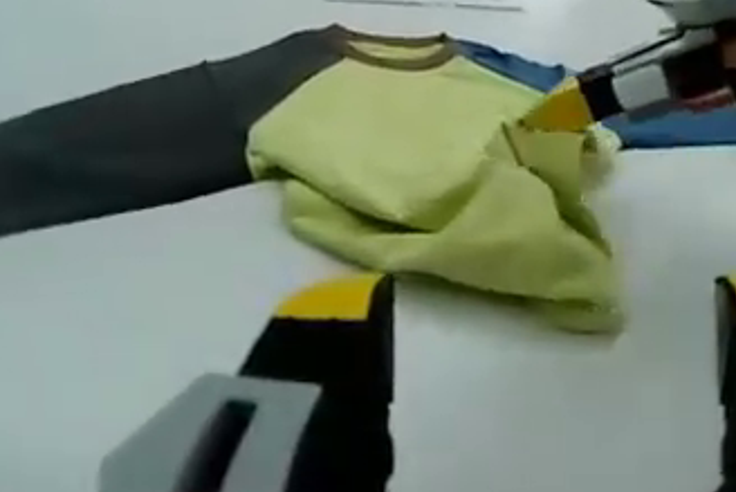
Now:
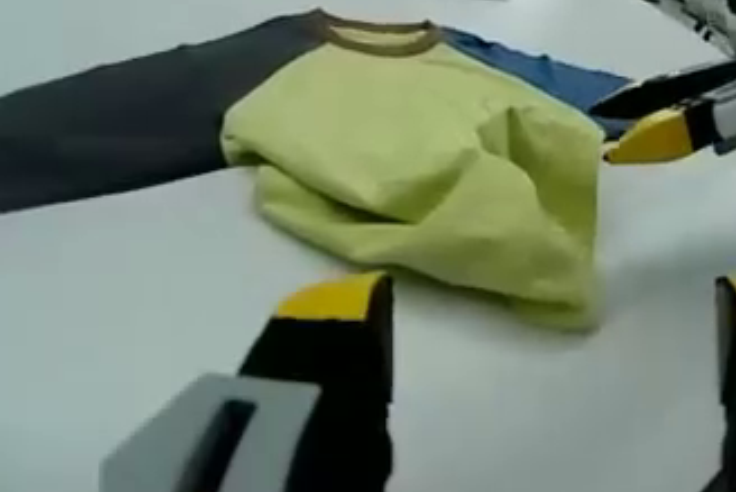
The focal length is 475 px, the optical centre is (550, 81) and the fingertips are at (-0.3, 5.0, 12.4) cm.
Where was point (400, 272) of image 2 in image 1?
[423, 279]
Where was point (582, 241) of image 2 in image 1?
[600, 245]
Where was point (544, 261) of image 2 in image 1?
[562, 265]
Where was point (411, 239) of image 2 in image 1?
[435, 247]
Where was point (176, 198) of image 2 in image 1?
[202, 213]
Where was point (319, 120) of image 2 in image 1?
[342, 134]
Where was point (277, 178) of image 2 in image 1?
[303, 192]
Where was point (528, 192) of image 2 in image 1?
[546, 199]
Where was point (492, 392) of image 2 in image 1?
[510, 394]
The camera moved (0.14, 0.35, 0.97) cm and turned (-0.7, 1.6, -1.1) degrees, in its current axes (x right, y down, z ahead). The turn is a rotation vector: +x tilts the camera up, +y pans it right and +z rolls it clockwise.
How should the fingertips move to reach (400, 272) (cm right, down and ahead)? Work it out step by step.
Match in image 1: (423, 279)
Lens distortion: too large to triangulate
Depth ≈ 22.7 cm
Right of the camera ≈ -7.9 cm
Down from the camera ≈ 10.1 cm
From the fingertips = (right, down, depth) - fingertips = (-7.9, 10.1, 22.7) - (-0.3, 5.0, 12.4) = (-7.6, 5.1, 10.3) cm
Would the fingertips close on that exact spot? no
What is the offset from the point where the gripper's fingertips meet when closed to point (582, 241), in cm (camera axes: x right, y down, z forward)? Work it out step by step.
Match in image 1: (600, 245)
Lens distortion: small
Without the rotation = (600, 245) rotated by (0.7, -1.6, 1.1) degrees = (583, 239)
Disparity in y = 239 - 241 = -2 px, too small to triangulate
Depth ≈ 26.0 cm
Right of the camera ≈ 1.8 cm
Down from the camera ≈ 9.1 cm
From the fingertips = (right, down, depth) - fingertips = (1.8, 9.1, 26.0) - (-0.3, 5.0, 12.4) = (2.1, 4.1, 13.6) cm
Would the fingertips close on that exact spot? no
